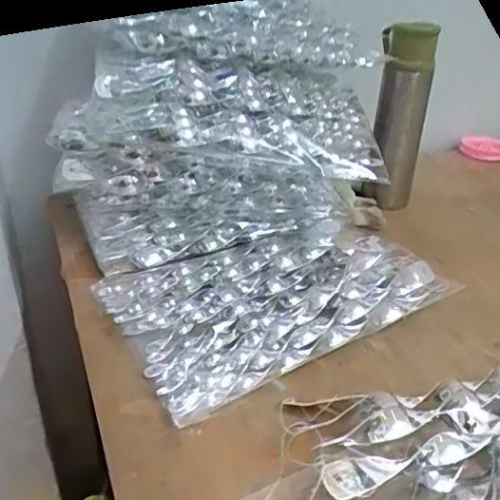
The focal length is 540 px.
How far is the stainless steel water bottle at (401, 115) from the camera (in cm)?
72.4
